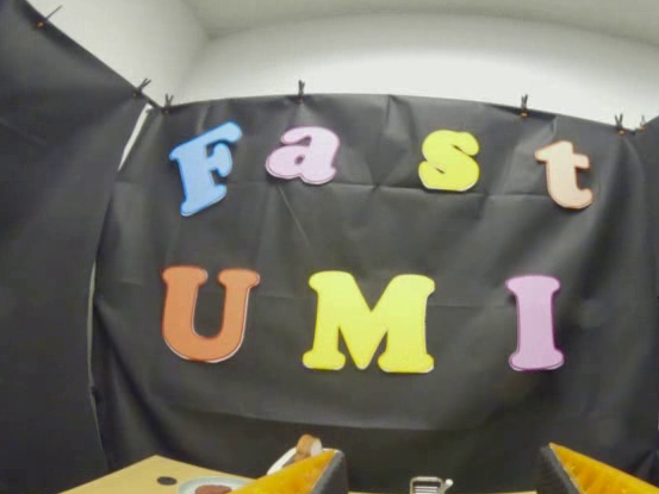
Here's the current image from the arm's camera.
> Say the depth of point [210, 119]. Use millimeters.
I'd say 1517 mm.
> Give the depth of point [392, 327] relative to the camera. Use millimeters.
I'd estimate 1015 mm.
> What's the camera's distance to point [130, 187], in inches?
Estimated at 56 in.
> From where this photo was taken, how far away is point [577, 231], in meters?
That's 0.99 m.
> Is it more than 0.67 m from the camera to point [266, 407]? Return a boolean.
True
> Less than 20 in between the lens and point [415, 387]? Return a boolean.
False
